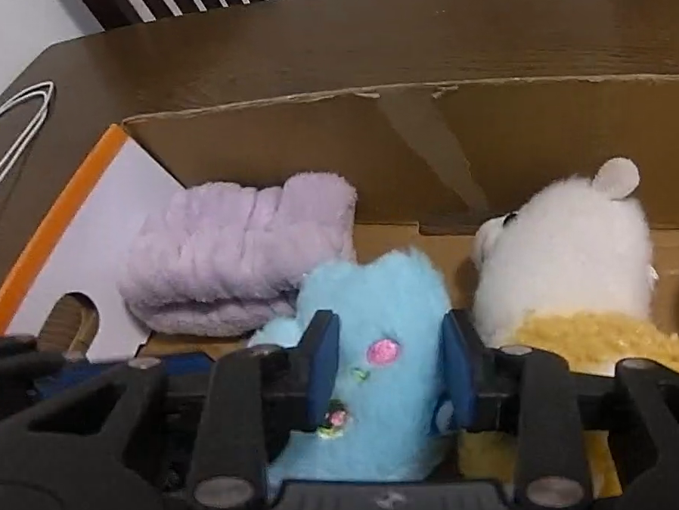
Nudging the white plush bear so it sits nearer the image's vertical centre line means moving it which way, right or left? left
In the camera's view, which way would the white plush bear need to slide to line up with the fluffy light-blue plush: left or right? left
